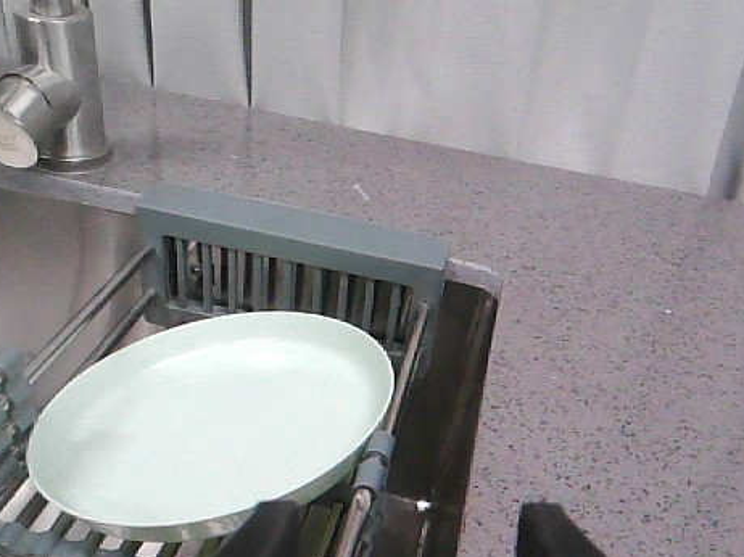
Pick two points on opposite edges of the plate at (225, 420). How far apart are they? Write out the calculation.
Real size ≈ 17.7 cm
Opposite edges: (41, 490), (387, 359)
Size in pixels = sqrt((387 - 41)^2 + (490 - 359)^2) = 370 px
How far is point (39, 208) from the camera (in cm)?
51.2
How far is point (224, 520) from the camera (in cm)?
33.2
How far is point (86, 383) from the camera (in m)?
0.431
